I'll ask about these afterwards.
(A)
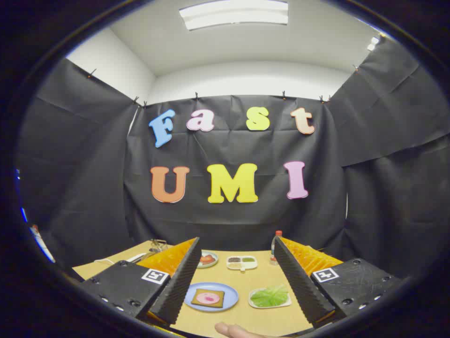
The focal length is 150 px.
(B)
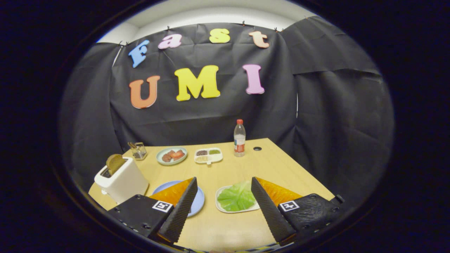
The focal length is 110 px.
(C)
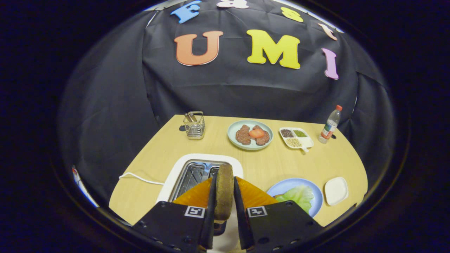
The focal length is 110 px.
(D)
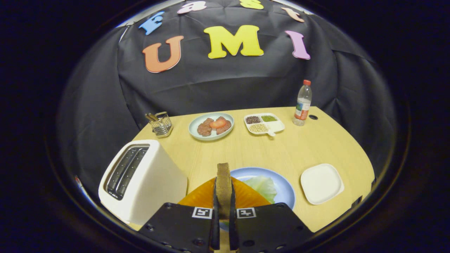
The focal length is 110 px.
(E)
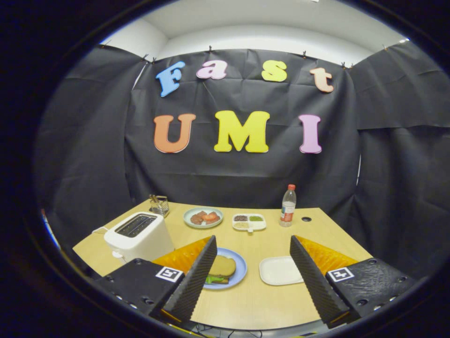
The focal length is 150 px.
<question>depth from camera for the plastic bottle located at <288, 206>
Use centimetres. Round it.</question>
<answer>61 cm.</answer>
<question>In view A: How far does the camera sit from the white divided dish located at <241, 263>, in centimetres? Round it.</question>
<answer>64 cm.</answer>
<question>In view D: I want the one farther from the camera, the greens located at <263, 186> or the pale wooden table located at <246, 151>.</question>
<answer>The pale wooden table.</answer>
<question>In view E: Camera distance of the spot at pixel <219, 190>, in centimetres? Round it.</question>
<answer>101 cm.</answer>
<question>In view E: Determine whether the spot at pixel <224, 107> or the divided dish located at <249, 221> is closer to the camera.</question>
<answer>The divided dish located at <249, 221>.</answer>
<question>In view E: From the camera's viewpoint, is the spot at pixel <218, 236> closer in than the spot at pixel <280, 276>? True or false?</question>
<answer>False.</answer>
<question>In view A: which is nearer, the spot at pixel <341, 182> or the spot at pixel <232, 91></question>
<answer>The spot at pixel <341, 182>.</answer>
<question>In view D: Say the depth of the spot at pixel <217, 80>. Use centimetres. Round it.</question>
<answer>66 cm.</answer>
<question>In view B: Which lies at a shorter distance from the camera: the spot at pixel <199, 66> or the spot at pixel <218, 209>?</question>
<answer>The spot at pixel <218, 209>.</answer>
